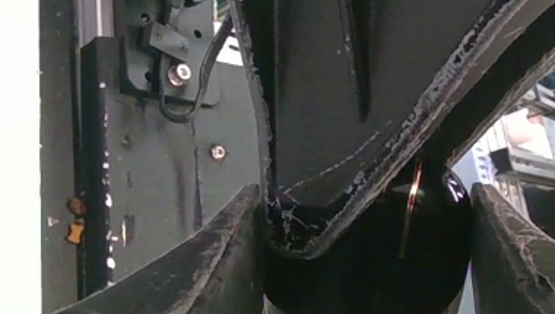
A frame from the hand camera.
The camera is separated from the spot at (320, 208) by 12.7 centimeters.
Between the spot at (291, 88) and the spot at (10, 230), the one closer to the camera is the spot at (291, 88).
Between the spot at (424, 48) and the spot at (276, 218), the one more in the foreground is the spot at (424, 48).
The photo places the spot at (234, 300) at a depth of 10.7 centimeters.
